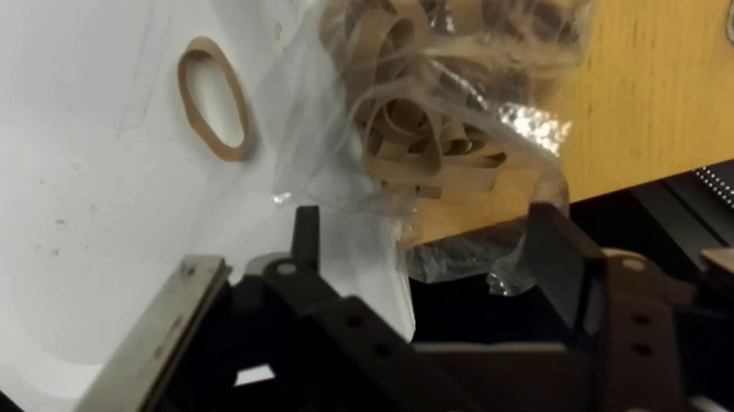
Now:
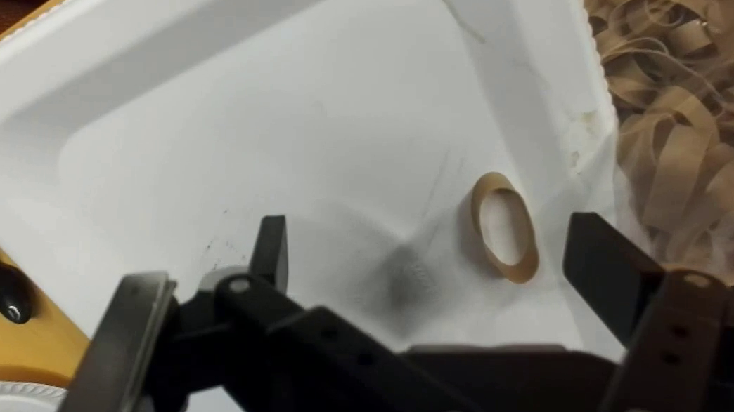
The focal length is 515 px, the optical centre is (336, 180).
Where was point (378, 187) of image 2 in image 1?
[81, 37]
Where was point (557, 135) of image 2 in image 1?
[261, 2]
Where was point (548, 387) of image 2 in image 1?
on the gripper
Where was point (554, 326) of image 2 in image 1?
[283, 216]
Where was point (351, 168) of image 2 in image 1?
[47, 9]
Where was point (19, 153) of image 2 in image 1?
out of view
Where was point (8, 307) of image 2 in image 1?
out of view
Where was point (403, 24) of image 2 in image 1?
out of view
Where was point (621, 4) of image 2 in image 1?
out of view
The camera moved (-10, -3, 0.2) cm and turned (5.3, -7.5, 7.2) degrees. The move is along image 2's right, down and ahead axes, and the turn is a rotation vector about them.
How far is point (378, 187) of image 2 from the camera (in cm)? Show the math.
Same point in image 1: (81, 37)
Lens distortion: small
Corrected for the turn = (81, 37) rotated by (-5.3, 7.5, -7.2) degrees = (152, 120)
Shift in x = 152 - 378 = -226 px
Pixels from centre = 152 - 336 = -184 px
Depth = (focal length × move right - pixels from centre × move ahead) / shift = (515 × (-10) - (-184) × 0.2) / (-226) = (-5150 - (-36.8)) / (-226) = -5113.2 / (-226) = 22.6 cm
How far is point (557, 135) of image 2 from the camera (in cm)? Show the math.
Same point in image 1: (261, 2)
Lens distortion: small
Corrected for the turn = (261, 2) rotated by (-5.3, 7.5, -7.2) degrees = (312, 62)
Shift in x = 312 - 557 = -245 px
Pixels from centre = 312 - 336 = -24 px
Depth = (focal length × move right - pixels from centre × move ahead) / shift = (515 × (-10) - (-24) × 0.2) / (-245) = (-5150 - (-4.8)) / (-245) = -5145.2 / (-245) = 21.0 cm
